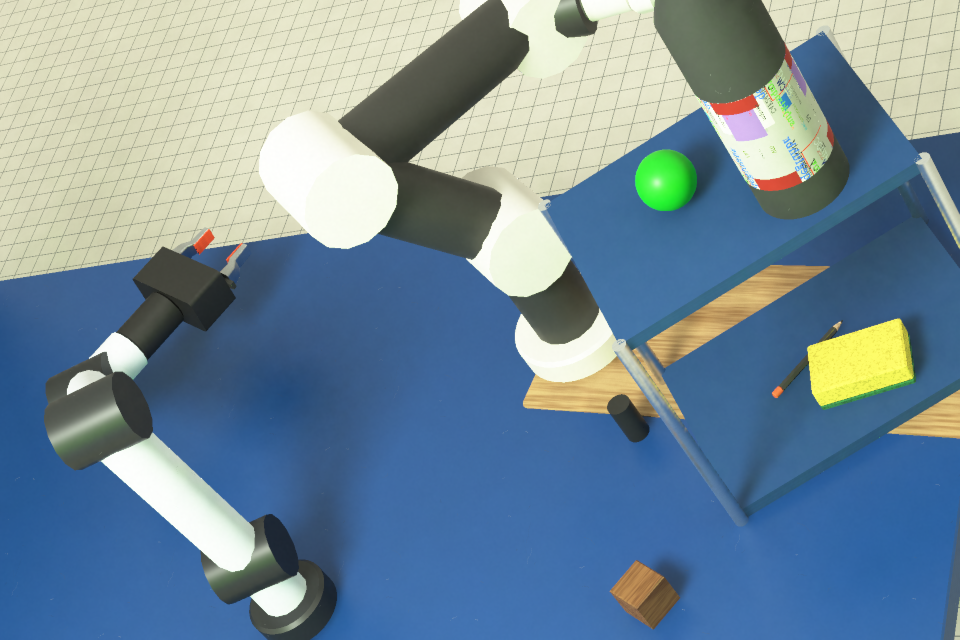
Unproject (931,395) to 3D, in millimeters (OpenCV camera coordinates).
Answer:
(434, 73, 2164)

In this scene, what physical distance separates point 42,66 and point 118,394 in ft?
9.134

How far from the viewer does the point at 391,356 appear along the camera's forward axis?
2.591 metres

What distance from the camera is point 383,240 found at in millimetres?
2730

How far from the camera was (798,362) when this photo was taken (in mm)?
2270

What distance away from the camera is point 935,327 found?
2.214 m

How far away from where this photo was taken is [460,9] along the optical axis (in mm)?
2438

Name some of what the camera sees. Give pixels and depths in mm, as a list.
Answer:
- cylinder (628, 418): 2302 mm
- block (645, 594): 2144 mm

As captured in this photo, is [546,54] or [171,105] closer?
[546,54]

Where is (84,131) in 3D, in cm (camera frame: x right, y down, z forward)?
(-79.5, -37.9, 452.8)

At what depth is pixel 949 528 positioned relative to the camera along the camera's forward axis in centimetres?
207.7

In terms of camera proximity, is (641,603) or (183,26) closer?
(641,603)

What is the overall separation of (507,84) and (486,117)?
0.077 m

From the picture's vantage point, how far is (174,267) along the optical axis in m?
2.659

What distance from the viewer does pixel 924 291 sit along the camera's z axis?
2.250 meters

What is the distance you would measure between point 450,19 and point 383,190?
6.704ft

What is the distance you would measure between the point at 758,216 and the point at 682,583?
1.268ft

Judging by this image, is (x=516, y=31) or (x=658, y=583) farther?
(x=516, y=31)
